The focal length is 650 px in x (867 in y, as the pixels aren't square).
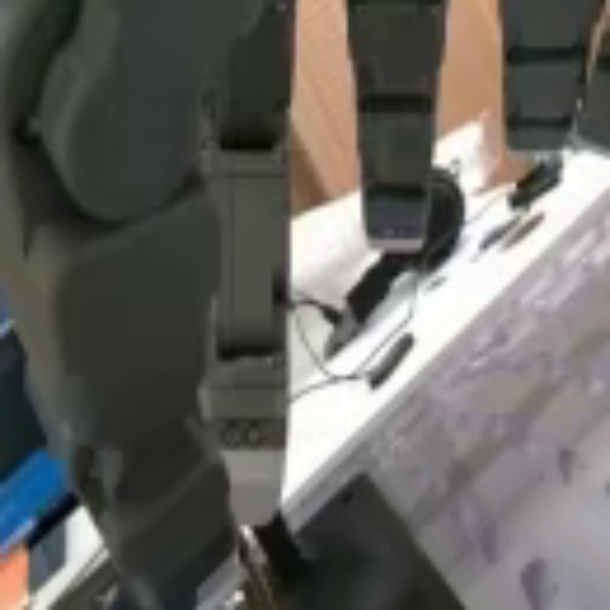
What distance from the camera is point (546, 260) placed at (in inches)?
23.04

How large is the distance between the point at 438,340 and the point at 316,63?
2040mm

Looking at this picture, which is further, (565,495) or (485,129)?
(485,129)

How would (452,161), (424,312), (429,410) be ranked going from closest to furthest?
1. (429,410)
2. (424,312)
3. (452,161)

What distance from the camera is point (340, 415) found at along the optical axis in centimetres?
65.0

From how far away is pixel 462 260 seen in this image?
0.804m

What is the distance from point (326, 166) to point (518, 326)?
2.294 metres

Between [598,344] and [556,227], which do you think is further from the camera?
[556,227]

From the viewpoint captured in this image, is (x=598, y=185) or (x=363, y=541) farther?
(x=598, y=185)

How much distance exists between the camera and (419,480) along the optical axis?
21.4cm

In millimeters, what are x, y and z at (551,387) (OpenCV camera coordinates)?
(77, 19, 196)

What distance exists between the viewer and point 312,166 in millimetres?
2540

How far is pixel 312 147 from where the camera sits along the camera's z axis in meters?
2.514

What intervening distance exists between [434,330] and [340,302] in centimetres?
36.3

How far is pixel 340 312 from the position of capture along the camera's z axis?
3.240ft

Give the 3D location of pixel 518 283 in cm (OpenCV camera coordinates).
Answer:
(19.7, -1.5, 58.3)

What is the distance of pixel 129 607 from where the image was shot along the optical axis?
1.901ft

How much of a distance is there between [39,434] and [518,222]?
0.685 metres

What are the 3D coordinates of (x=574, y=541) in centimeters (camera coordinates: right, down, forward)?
(5.8, 3.8, 13.1)

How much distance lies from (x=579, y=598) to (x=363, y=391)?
53.8 cm

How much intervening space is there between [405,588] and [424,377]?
1.414ft

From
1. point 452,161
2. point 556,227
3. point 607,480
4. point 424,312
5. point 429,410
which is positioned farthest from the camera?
point 452,161

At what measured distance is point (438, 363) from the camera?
1.878 ft
